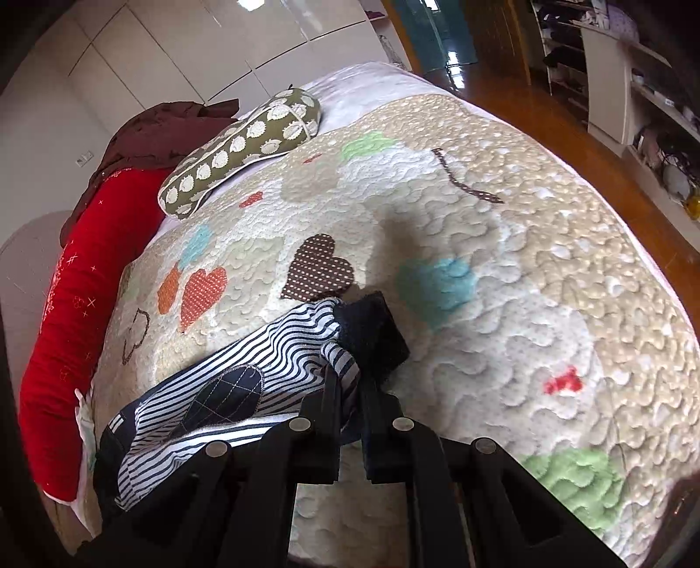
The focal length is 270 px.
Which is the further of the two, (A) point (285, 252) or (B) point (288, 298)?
(A) point (285, 252)

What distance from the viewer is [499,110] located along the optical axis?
118.9 cm

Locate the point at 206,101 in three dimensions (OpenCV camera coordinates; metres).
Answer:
(-1.003, -1.452, 1.351)

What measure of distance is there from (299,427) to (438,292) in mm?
132

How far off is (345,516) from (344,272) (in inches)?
7.15

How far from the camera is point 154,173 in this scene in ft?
1.967

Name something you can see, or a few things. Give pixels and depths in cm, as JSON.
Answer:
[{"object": "quilt", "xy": [502, 284], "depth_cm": 15.0}, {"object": "black cuff", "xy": [376, 331], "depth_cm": 13.8}, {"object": "pants", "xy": [245, 372], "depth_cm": 18.9}]

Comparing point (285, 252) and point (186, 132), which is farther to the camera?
point (186, 132)

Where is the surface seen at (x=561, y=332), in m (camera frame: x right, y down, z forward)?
(0.127, 0.019, 0.119)

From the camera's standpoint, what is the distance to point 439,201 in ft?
0.689

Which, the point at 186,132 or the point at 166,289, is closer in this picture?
the point at 166,289

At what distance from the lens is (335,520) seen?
0.123 meters

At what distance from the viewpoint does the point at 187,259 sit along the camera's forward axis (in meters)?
0.384

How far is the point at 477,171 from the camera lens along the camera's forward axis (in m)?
0.204

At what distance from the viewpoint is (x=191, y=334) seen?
273 millimetres

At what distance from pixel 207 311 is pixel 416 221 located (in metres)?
0.242

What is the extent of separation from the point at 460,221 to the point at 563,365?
5.10 inches

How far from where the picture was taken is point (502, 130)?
21.7cm
